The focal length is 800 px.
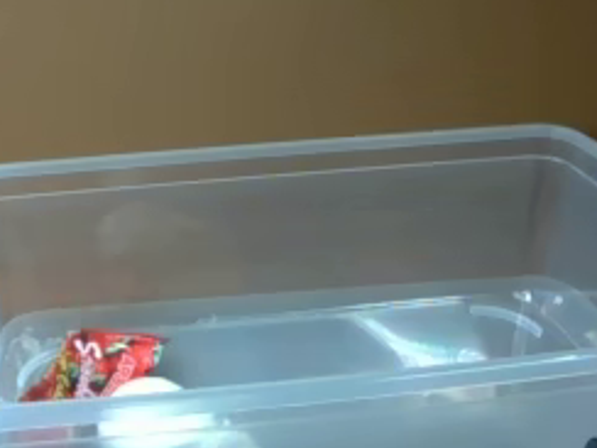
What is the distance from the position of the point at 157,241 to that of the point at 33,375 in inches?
3.59

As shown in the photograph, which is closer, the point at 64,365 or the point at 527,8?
the point at 64,365

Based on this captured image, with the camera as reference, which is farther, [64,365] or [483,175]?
[483,175]

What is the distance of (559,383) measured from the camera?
26.0 centimetres

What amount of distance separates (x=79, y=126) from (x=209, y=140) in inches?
4.02

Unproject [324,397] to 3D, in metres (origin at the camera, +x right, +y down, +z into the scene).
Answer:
(0.007, 0.051, 0.240)

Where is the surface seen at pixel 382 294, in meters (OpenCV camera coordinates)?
(0.044, 0.038, 0.446)

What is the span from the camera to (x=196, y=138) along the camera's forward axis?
618 mm

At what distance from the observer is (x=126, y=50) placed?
0.571 meters

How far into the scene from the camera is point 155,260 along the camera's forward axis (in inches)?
15.92

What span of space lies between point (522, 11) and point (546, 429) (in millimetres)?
439

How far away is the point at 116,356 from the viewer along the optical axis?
0.387 meters

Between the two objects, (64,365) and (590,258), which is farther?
(590,258)

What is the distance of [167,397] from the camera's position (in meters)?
0.231

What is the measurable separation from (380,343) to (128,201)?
149mm

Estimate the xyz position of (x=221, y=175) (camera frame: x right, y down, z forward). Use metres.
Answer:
(-0.039, -0.024, 0.388)

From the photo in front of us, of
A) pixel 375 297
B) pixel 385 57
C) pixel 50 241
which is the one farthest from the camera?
pixel 385 57

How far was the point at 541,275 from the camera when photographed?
1.482 ft

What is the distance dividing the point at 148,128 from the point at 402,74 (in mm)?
204

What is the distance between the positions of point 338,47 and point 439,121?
0.359 feet

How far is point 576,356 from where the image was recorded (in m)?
0.259

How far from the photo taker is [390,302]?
1.468 ft

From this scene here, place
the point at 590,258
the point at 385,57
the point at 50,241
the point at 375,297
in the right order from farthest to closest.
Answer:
the point at 385,57, the point at 375,297, the point at 590,258, the point at 50,241
